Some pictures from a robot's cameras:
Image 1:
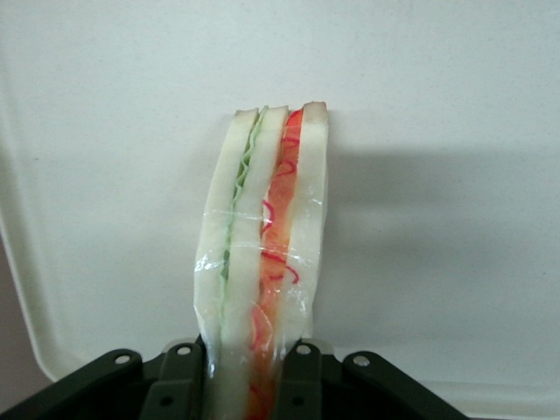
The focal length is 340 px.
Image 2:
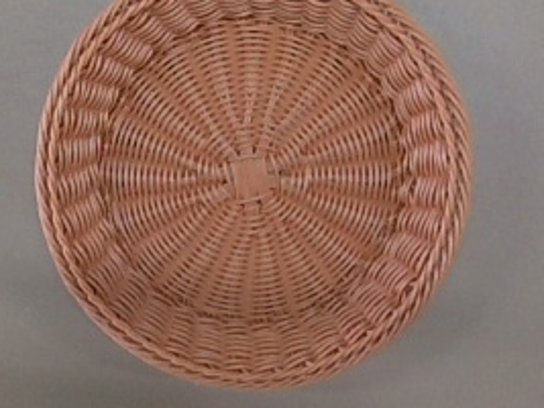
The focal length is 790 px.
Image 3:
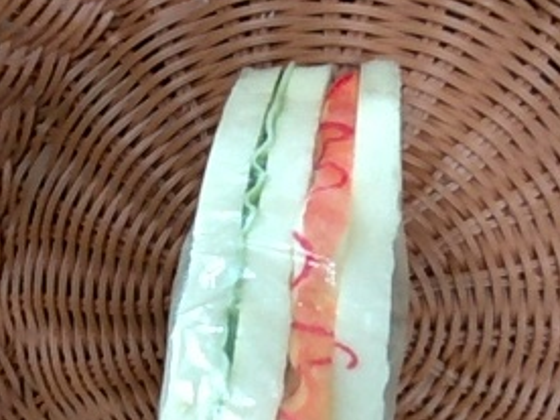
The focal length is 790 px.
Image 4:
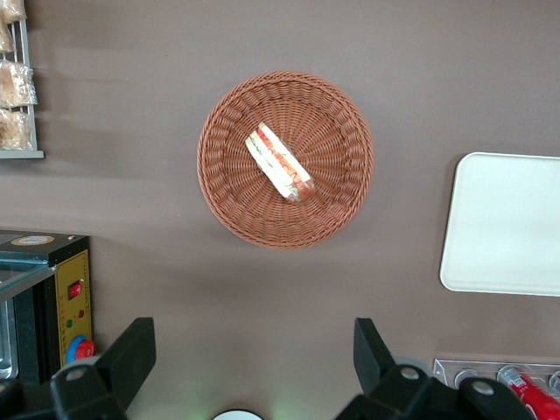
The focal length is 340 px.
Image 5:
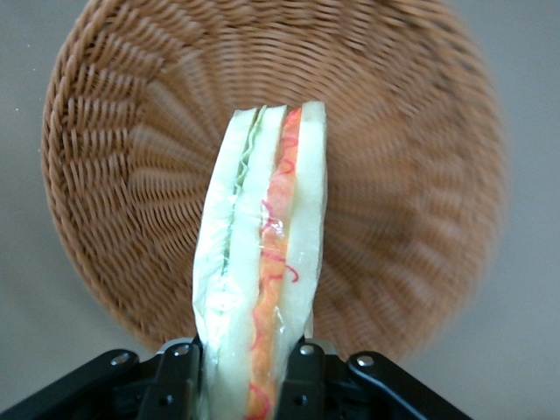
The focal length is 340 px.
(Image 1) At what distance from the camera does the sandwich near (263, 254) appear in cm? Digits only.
12.6

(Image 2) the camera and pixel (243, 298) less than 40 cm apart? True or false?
false

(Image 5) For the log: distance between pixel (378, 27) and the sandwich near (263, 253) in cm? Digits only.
15.1

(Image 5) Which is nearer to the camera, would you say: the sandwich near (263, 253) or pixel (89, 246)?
sandwich near (263, 253)

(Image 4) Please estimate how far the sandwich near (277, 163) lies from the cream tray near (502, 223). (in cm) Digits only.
44.8

